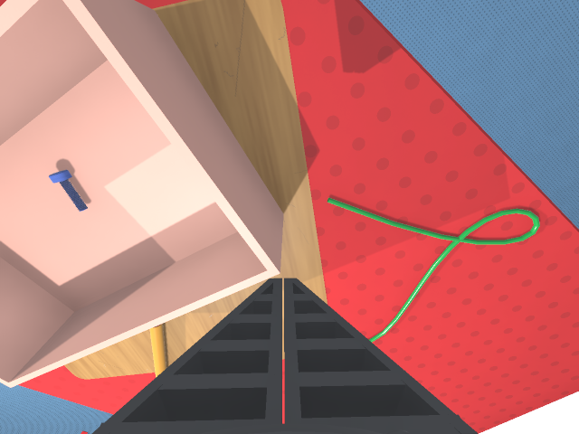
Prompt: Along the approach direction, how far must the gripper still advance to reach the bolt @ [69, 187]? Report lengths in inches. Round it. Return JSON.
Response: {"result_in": 4}

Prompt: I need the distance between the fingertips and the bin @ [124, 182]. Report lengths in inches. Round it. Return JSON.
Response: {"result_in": 6}

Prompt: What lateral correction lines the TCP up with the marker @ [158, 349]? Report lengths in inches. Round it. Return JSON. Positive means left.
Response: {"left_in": 5}

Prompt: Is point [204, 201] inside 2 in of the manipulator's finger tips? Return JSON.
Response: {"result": false}

